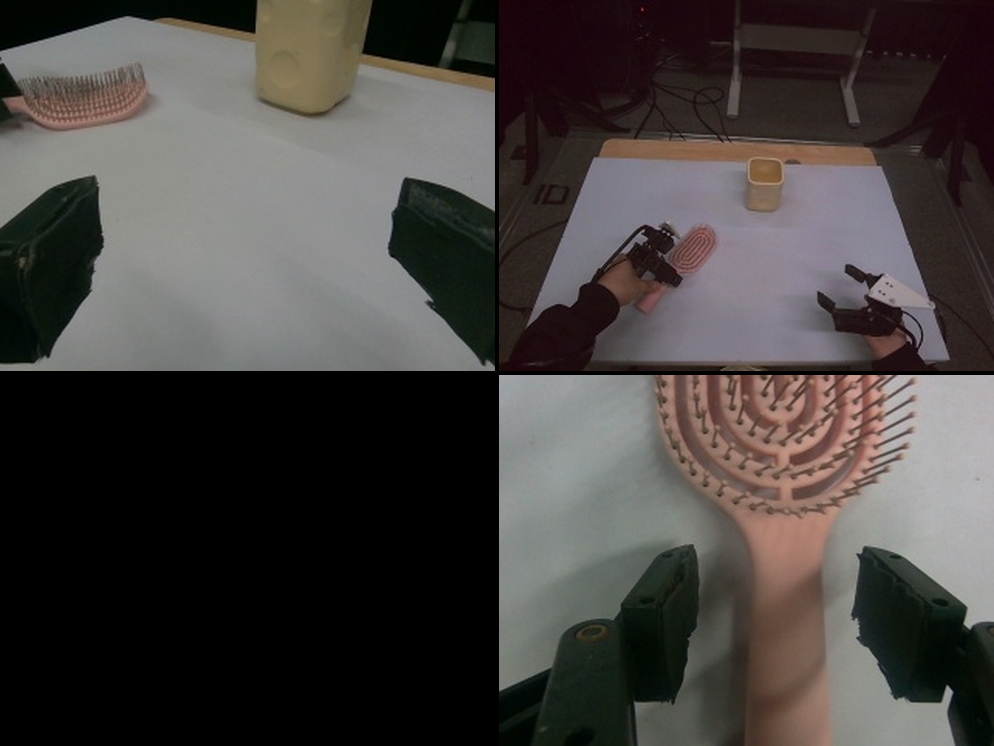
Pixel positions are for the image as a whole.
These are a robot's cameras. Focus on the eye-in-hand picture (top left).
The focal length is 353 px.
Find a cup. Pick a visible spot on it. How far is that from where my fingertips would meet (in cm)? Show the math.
Where the fingertips would meet: pixel (237, 196), depth ≈ 11.2 cm
Cup: pixel (311, 44), depth ≈ 28.7 cm
Forward = object depth - fingertip depth = 28.7 - 11.2 = 17.5 cm
Right of the fingertips ≈ 7.4 cm
Down from the fingertips ≈ -11.4 cm
Straight-line distance = √(forward² + right² + down²) = √(17.5² + 7.4² + (-11.4)²) = 22.2 cm
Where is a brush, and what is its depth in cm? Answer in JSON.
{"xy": [81, 96], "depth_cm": 35.2}
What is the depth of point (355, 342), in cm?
15.9
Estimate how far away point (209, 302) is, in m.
0.180
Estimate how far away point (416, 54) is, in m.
1.594
